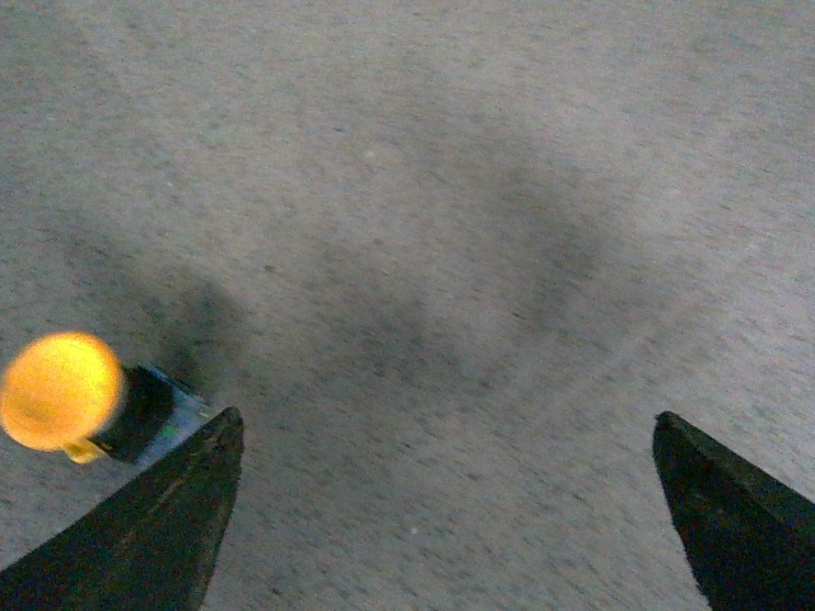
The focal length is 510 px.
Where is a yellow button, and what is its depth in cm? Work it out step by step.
Position in the image: (60, 388)
Edges: (16, 356), (102, 425)
Apparent size = sqrt((102 - 16)^2 + (425 - 356)^2) = 110 px
Actual size: about 3.7 cm
Depth = focal length * actual size / apparent size = 510 * 3.7 / 110 = 17.2 cm
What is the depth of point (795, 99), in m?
0.27
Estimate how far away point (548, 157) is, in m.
0.26
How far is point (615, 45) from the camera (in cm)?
29.3
